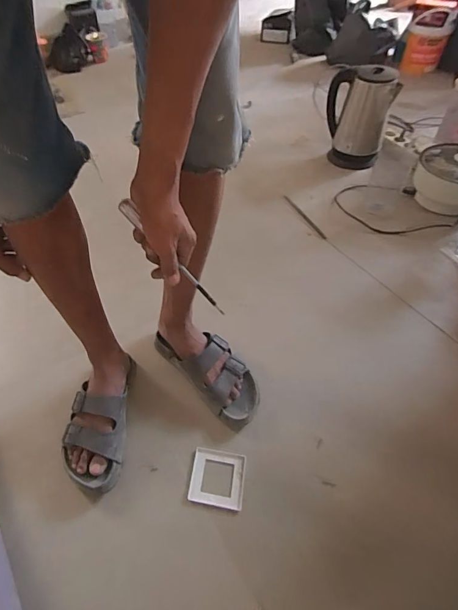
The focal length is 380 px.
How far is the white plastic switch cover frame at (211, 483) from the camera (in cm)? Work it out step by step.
Edges: (222, 451), (213, 507)
Physical span ≈ 9.5 cm
Span in pixels = √((222 − 213)² + (507 − 451)²) = 57 px
Depth = focal length × physical span / span in pixels = 380 × 9.5 / 57 = 63.3 cm
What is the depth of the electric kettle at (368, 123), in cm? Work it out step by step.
Edges: (374, 64), (338, 167)
Physical span ≈ 33.7 cm
Span in pixels = √((374 − 338)² + (167 − 64)²) = 109 px
Depth = focal length × physical span / span in pixels = 380 × 33.7 / 109 = 117.5 cm
